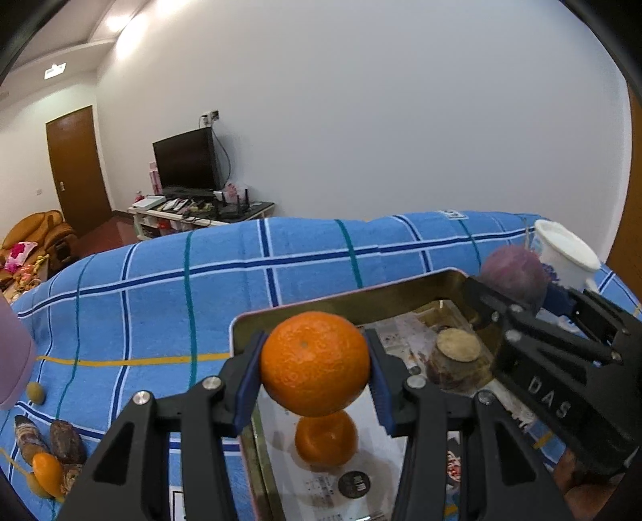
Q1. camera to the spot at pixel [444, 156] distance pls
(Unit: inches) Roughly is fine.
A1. I'd say 35 inches.

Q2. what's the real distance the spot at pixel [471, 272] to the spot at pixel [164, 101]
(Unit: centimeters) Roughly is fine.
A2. They're about 239 centimeters apart.

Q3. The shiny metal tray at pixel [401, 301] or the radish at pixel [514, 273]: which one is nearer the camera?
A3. The radish, it seems.

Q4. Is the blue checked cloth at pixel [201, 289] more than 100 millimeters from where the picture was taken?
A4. Yes.

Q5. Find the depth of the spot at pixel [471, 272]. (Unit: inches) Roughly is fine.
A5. 9 inches, roughly.

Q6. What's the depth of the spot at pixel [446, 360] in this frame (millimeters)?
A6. Looks like 135 millimeters.

